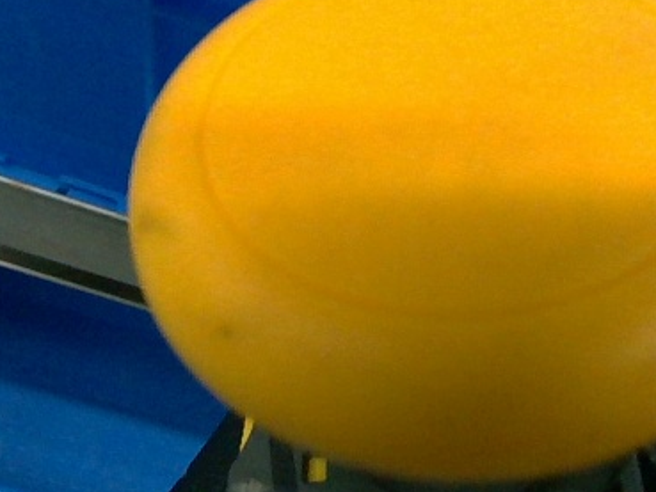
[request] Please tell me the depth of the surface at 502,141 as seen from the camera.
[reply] roughly 0.063 m
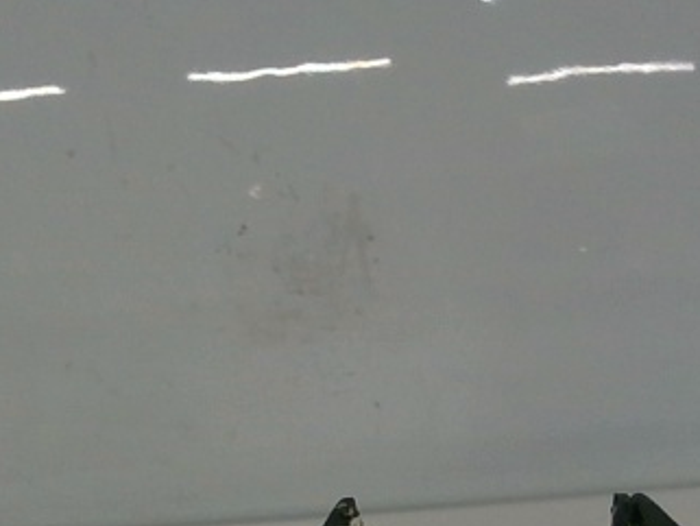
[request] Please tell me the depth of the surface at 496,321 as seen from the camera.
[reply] roughly 0.552 m
